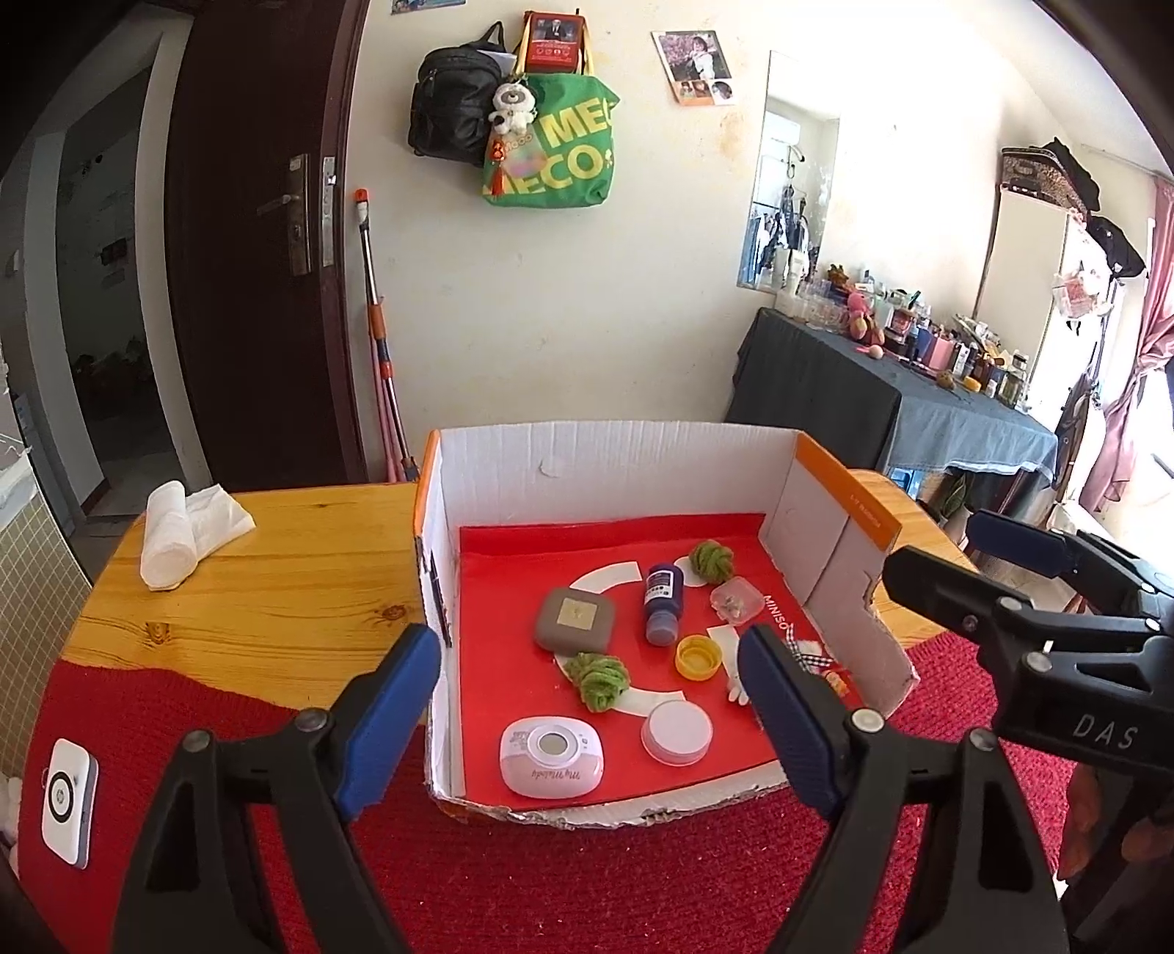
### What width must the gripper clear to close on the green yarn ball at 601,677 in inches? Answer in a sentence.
To fit around the green yarn ball at 601,677, the fingers should spread 1.1 in.

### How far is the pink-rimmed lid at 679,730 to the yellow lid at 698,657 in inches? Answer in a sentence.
The 3D distance between the pink-rimmed lid at 679,730 and the yellow lid at 698,657 comes to 2.5 in.

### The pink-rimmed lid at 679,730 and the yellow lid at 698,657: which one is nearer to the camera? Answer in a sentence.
In this photo, of the pink-rimmed lid at 679,730 and the yellow lid at 698,657, the one closer to the camera is the pink-rimmed lid.

